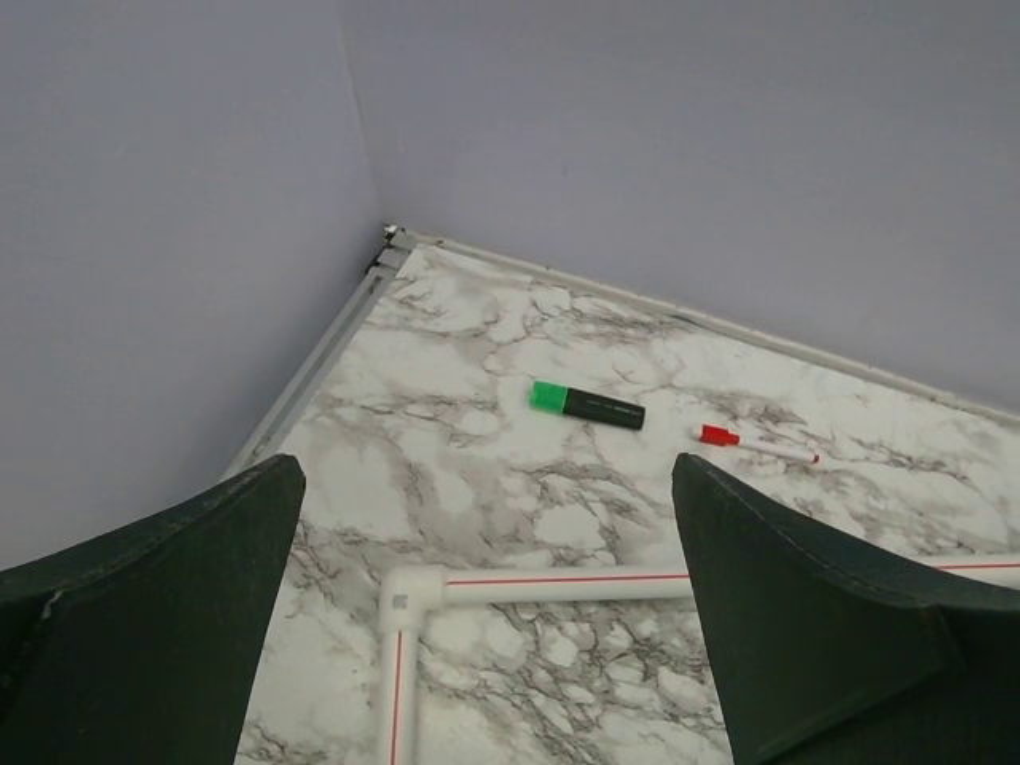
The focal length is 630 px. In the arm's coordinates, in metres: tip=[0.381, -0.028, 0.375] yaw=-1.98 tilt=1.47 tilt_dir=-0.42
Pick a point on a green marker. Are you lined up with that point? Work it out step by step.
Green marker: at (571, 402)
Where the gripper would land if lowered vertically: (491, 696)
Gap right in the image ≈ 0.070 m
Gap up in the image ≈ 0.242 m
Image right, in the arm's axes = (cos(yaw), sin(yaw)) = (cos(-1.98), sin(-1.98)) = (-0.398, -0.917)
Image up, in the arm's axes = (-sin(yaw), cos(yaw)) = (0.917, -0.398)
Move = gap right × image right + gap up × image up = 0.070 × (-0.398, -0.917) + 0.242 × (0.917, -0.398) = (0.194, -0.161) m
Target = tip + move = (0.381, -0.028) + (0.194, -0.161) = (0.575, -0.189) m
Distance to move = √(0.194² + (-0.161)²) = 0.252 m
Lined up (within 0.02 m)? 0.252 ≥ 0.02, so no
